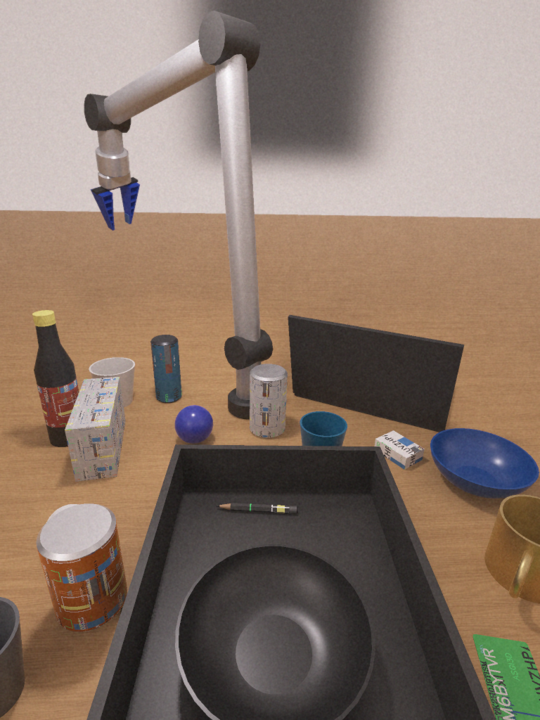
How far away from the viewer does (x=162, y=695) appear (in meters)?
0.385

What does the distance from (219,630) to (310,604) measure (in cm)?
10.0

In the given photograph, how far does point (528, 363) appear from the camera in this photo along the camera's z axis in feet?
3.618

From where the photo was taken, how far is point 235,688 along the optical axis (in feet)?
1.271

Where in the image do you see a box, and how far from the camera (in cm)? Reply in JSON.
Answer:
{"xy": [96, 429], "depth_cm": 62.1}

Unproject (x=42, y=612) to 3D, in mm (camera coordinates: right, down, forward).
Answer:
(-246, 273, 457)

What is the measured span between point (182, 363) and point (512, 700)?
85.0 cm

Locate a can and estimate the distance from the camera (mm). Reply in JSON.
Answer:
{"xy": [268, 400], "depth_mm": 728}

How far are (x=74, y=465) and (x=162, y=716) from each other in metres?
0.366

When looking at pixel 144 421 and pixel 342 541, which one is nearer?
pixel 342 541

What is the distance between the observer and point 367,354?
2.512ft

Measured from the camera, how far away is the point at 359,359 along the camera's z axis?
0.780 metres

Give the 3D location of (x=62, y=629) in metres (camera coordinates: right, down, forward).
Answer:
(-0.217, 0.281, 0.441)

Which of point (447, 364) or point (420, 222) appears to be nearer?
point (447, 364)

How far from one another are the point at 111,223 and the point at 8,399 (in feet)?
1.480

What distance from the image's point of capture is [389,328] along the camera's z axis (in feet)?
4.344

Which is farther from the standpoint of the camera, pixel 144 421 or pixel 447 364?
pixel 144 421

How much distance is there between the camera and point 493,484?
658mm

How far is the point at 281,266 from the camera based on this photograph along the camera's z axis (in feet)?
7.042
